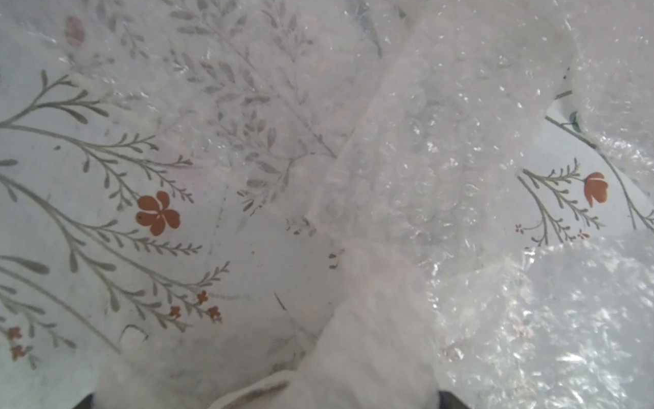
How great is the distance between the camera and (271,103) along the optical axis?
0.127 metres

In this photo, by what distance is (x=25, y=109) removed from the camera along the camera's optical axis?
100 mm

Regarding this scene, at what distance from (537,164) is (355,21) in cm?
9.7

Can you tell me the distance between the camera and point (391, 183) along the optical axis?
0.139 metres

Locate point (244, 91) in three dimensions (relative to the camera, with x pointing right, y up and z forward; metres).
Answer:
(-0.031, 0.038, 0.124)

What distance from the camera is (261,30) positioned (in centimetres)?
12.8

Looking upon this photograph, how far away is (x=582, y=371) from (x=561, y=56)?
5.08 inches

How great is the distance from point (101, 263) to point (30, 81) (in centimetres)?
6.0

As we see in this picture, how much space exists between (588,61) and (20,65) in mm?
229

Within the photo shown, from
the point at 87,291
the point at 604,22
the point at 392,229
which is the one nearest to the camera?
the point at 87,291

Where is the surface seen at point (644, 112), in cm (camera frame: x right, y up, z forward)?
(14.7, 4.0, 18.5)

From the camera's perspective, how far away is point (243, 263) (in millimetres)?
119

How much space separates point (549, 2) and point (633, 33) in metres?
0.048

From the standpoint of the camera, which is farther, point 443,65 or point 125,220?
point 443,65

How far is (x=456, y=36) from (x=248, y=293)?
13.0 cm

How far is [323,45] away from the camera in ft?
0.443

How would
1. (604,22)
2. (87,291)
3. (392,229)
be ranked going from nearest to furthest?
(87,291)
(392,229)
(604,22)

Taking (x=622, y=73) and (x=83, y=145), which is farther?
(x=622, y=73)

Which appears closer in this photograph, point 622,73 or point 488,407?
point 488,407

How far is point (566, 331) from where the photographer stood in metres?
0.161

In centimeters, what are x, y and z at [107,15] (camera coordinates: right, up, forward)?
(-7.5, 6.1, 11.0)

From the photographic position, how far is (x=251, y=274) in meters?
0.119

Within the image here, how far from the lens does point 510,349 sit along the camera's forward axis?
0.149 m
